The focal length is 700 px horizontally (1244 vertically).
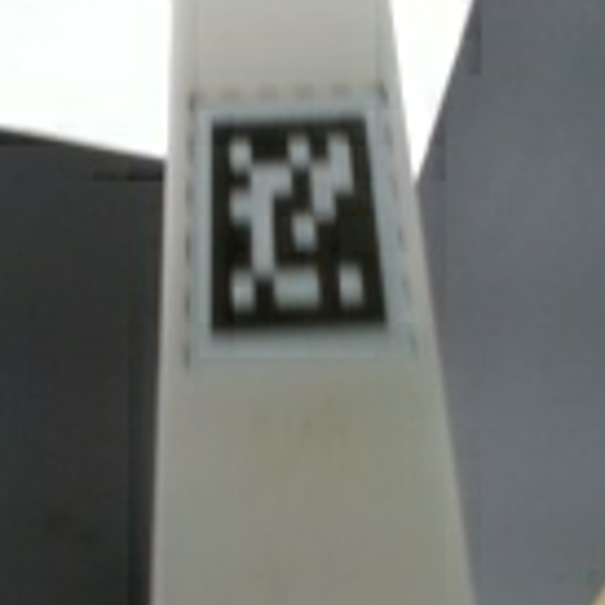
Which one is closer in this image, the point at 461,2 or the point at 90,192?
the point at 461,2

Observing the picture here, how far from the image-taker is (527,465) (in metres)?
0.295

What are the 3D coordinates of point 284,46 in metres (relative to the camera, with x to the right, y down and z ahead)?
(-0.002, -0.019, 0.094)

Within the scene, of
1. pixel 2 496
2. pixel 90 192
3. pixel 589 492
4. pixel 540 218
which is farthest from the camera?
pixel 589 492

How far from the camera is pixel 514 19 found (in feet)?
0.634

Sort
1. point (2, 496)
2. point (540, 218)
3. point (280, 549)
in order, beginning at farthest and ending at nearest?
point (2, 496), point (540, 218), point (280, 549)

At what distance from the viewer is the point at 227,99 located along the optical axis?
91 millimetres

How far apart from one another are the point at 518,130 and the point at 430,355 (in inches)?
5.68

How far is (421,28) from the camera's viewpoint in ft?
0.499

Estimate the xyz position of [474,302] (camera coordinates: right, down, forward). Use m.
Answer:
(0.060, 0.000, 0.245)

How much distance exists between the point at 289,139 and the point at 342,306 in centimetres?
1.6

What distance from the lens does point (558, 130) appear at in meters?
0.212

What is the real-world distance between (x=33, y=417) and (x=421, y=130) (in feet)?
0.518

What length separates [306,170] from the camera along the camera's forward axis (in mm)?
87

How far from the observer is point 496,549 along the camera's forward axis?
1.071 ft

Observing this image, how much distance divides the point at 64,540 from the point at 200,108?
0.743 ft

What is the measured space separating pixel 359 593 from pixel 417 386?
0.052ft

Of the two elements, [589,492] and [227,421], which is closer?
[227,421]

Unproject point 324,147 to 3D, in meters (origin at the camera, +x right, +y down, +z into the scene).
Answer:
(0.003, -0.011, 0.088)

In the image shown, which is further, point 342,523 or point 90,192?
point 90,192

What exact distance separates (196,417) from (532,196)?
17.4 cm

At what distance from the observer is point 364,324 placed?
0.261 ft

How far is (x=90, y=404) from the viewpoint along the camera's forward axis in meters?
0.248
